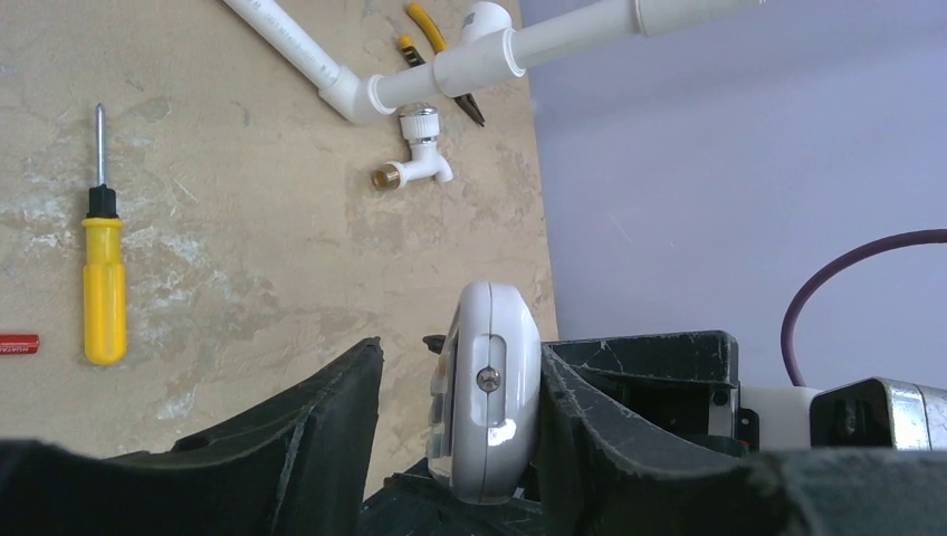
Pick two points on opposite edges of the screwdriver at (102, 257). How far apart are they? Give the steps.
True span ≈ 14.8 cm
Endpoints: (100, 104), (105, 364)
Span in the image = √((105 - 100)² + (364 - 104)²) = 260 px
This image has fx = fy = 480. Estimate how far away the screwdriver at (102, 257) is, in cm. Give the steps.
Depth = focal length · true span / span in the image = 480 · 14.8 / 260 = 27.3 cm
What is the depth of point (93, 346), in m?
0.26
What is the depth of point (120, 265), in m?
0.27
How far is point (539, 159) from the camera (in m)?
0.80
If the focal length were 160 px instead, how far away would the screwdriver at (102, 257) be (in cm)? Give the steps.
Depth = focal length · true span / span in the image = 160 · 14.8 / 260 = 9.1 cm
